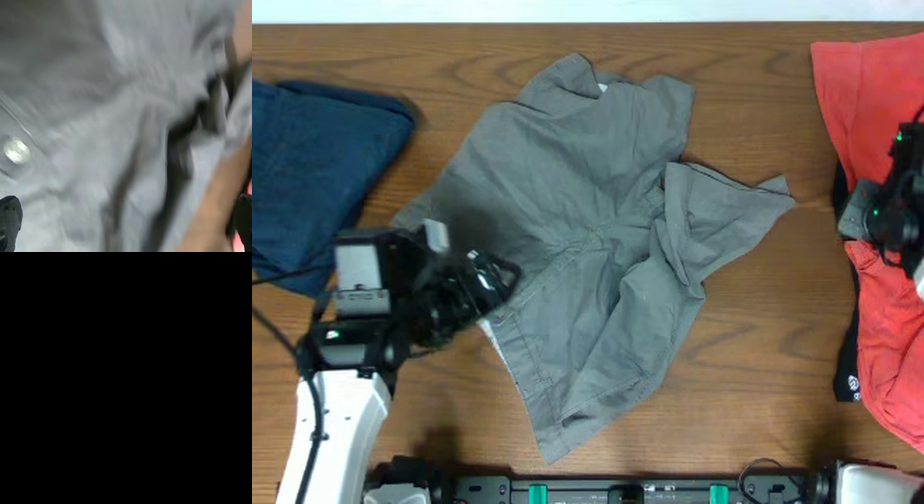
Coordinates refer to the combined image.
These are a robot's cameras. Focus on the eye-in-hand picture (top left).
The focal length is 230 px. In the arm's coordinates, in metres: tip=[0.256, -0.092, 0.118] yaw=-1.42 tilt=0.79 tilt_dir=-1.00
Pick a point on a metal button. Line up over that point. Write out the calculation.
Metal button: pixel (16, 150)
Where the gripper would land: (21, 145)
Error right in the picture ≈ -0.004 m
Error up in the picture ≈ -0.002 m
Picture right, in the arm's axes = (cos(yaw), sin(yaw)) = (cos(-1.42), sin(-1.42)) = (0.150, -0.989)
Picture up, in the arm's axes = (-sin(yaw), cos(yaw)) = (0.989, 0.150)
Move = error right × picture right + error up × picture up = -0.004 × (0.150, -0.989) + (-0.002) × (0.989, 0.150) = (-0.003, 0.004) m
New position = tip + move = (0.256, -0.092) + (-0.003, 0.004) = (0.253, -0.088) m
Length of the move = √((-0.003)² + 0.004²) = 0.005 m
Lined up before the move (within 0.02 m)? 0.005 < 0.02, so yes
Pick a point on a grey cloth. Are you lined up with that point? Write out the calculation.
Grey cloth: pixel (113, 105)
Where the gripper would land: (21, 145)
Error right in the picture ≈ 0.098 m
Error up in the picture ≈ 0.031 m
Picture right, in the arm's axes = (cos(yaw), sin(yaw)) = (cos(-1.42), sin(-1.42)) = (0.150, -0.989)
Picture up, in the arm's axes = (-sin(yaw), cos(yaw)) = (0.989, 0.150)
Move = error right × picture right + error up × picture up = 0.098 × (0.150, -0.989) + 0.031 × (0.989, 0.150) = (0.045, -0.092) m
New position = tip + move = (0.256, -0.092) + (0.045, -0.092) = (0.301, -0.184) m
Length of the move = √(0.045² + (-0.092)²) = 0.102 m
Lined up (within 0.02 m)? 0.102 ≥ 0.02, so no
